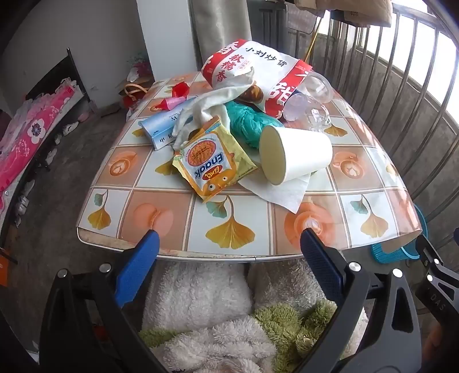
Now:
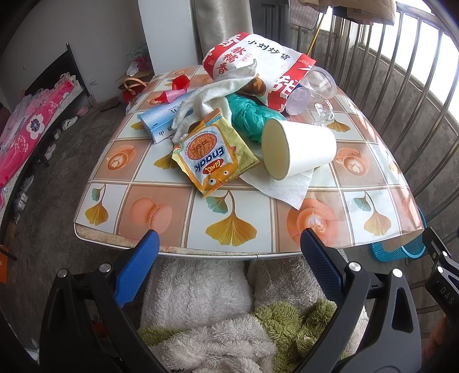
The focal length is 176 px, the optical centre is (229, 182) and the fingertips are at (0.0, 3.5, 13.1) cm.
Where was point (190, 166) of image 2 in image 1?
[190, 172]
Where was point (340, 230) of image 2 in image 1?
[337, 233]
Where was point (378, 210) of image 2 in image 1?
[375, 212]
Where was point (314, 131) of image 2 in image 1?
[311, 136]
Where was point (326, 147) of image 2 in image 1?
[322, 152]
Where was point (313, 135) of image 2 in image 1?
[310, 140]
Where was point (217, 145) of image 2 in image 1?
[216, 152]
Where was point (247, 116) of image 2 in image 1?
[245, 123]
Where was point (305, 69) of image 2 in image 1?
[302, 75]
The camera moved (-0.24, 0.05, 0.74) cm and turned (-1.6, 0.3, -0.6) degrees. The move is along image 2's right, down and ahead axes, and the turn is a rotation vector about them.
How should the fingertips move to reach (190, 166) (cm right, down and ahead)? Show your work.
Match in image 1: (190, 172)
Lens distortion: small
Without the rotation = (190, 172) rotated by (1.6, -0.3, 0.6) degrees = (189, 167)
Parallax in x = 189 - 190 = -1 px, too small to triangulate
Estimated depth ≈ 22.3 cm
Right of the camera ≈ -5.1 cm
Down from the camera ≈ -2.0 cm
From the fingertips = (right, down, depth) - fingertips = (-5.1, -2.0, 22.3) - (0.0, 3.5, 13.1) = (-5.1, -5.5, 9.2) cm
Is that point where the fingertips would close? no
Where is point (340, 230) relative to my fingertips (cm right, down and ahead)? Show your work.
Match in image 1: (337, 233)
Lens distortion: too large to triangulate
Estimated depth ≈ 17.5 cm
Right of the camera ≈ 13.3 cm
Down from the camera ≈ 5.8 cm
From the fingertips = (right, down, depth) - fingertips = (13.3, 5.8, 17.5) - (0.0, 3.5, 13.1) = (13.3, 2.3, 4.4) cm
Is that point where the fingertips would close? no
